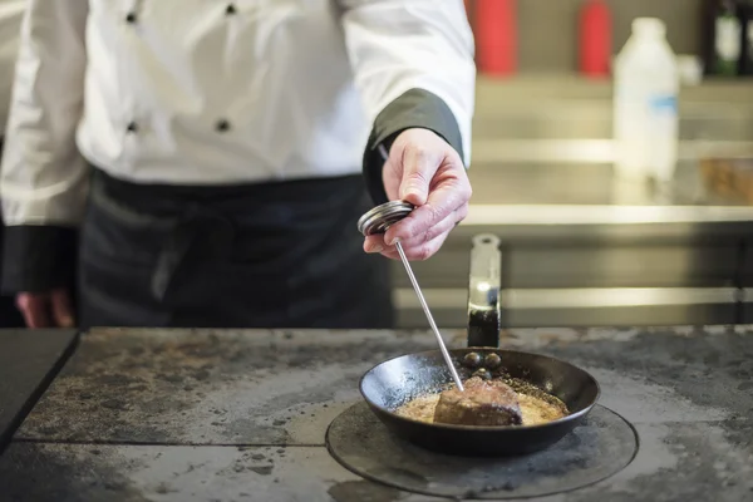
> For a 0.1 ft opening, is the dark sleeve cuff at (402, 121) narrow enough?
No.
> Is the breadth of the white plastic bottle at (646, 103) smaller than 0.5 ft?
Yes.
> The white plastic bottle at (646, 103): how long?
My estimate is 0.9 ft.
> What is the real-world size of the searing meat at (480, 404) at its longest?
Looks like 0.2 ft.
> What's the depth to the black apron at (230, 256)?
6.4 ft.
